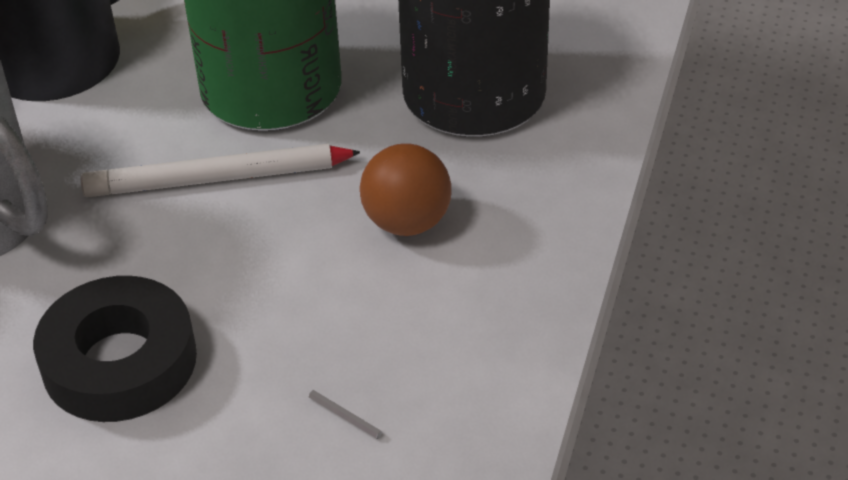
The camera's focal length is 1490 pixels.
Calculate the distance from the surface at (x=407, y=9) to the ball at (x=405, y=189). Report lengths in centimeters. 9.6
Quick check: how far is the marker at (x=213, y=169) from the surface at (x=699, y=134) in centimeters? 107.0
Along the viewing direction, how far away is the marker at (x=213, y=169) in centimeters? 72.3
The surface at (x=478, y=40) from the surface at (x=15, y=42), distance in centimeters? 23.7
checking depth order, the surface at (x=699, y=134) or the ball at (x=405, y=189) nearer the camera? ball at (x=405, y=189)
What's the camera's distance to the surface at (x=15, y=42) in centimeters? 75.1
